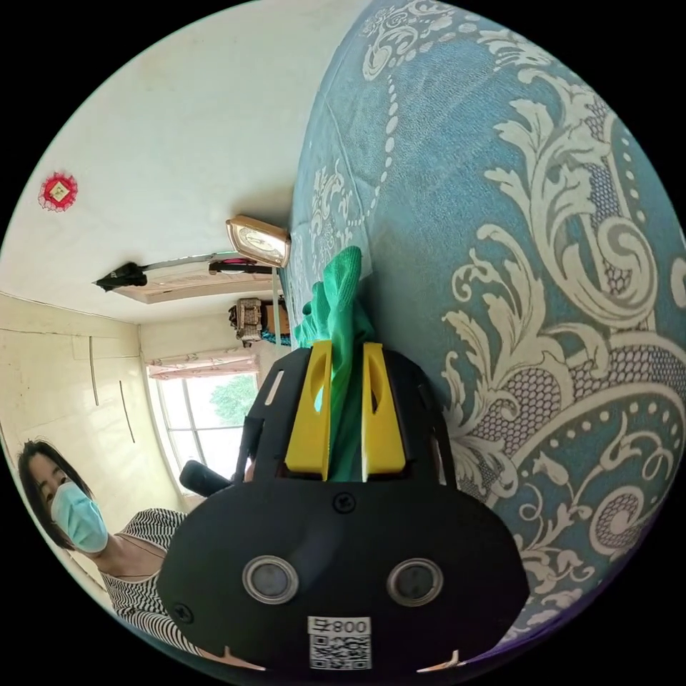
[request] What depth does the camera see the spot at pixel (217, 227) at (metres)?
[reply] I'd say 1.161 metres.
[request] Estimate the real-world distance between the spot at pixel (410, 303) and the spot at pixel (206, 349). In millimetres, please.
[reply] roughly 4898 millimetres
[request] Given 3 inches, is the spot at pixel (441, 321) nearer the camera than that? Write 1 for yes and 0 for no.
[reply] 0
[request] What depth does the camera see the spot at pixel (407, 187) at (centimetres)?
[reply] Roughly 15.5 centimetres from the viewpoint.
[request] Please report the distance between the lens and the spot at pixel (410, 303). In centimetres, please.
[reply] Roughly 18.9 centimetres from the viewpoint.
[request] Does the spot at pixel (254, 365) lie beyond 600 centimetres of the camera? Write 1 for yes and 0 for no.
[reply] 0
